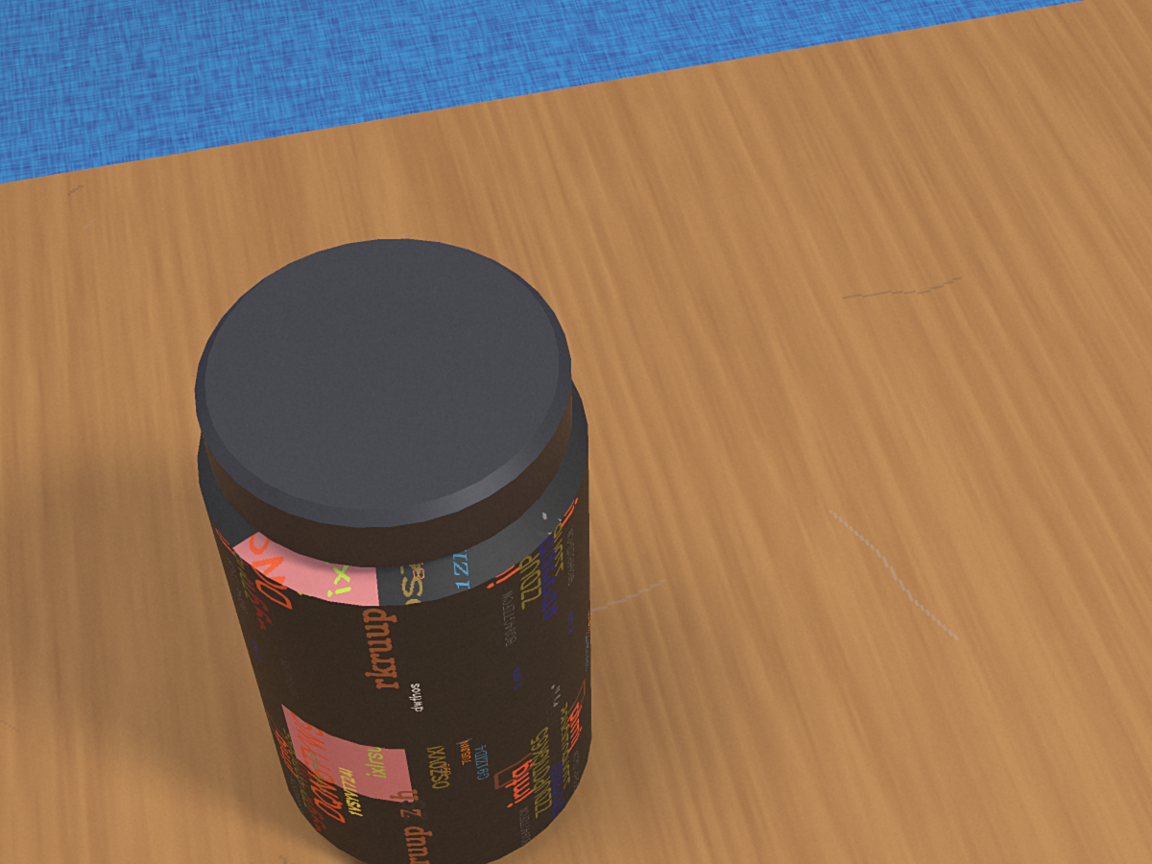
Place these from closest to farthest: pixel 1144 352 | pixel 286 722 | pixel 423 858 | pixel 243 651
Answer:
pixel 286 722, pixel 423 858, pixel 243 651, pixel 1144 352

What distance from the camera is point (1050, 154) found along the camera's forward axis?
510 mm

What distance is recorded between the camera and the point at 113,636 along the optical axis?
41.6 cm

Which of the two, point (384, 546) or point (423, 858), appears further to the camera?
point (423, 858)

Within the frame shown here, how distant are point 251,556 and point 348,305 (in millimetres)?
45

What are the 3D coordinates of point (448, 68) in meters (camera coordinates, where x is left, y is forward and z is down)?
(0.104, 1.492, -0.297)

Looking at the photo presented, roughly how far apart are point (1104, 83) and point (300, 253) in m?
0.236

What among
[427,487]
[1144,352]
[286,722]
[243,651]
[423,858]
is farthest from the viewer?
[1144,352]

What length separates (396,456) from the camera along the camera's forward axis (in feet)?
0.941

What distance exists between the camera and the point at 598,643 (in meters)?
0.413

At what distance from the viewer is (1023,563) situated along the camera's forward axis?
1.394 feet

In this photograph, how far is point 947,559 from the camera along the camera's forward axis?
16.76 inches

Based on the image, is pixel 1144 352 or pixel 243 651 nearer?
pixel 243 651

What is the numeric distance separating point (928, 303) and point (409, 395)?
218mm

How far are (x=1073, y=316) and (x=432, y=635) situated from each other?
0.778 ft

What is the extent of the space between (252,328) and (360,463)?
0.114 feet

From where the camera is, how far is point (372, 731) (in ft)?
1.071

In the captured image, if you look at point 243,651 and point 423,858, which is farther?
point 243,651

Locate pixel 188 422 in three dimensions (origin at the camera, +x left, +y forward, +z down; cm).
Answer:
(9.6, 45.4, -0.2)

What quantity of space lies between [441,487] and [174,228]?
23.9 centimetres

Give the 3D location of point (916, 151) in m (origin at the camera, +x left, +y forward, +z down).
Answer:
(-0.095, 0.511, -0.079)

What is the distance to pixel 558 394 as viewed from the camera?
29.5 cm

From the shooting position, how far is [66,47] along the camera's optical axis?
1.514 metres
